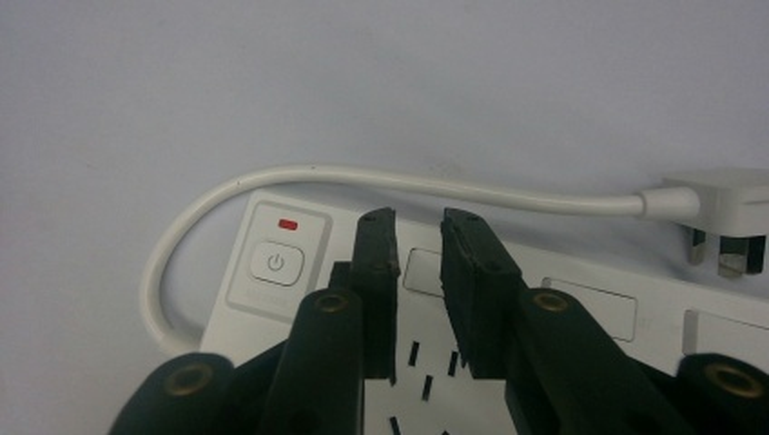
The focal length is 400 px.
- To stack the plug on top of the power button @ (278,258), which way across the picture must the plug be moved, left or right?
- Left
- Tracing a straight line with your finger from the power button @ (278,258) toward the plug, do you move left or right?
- Right
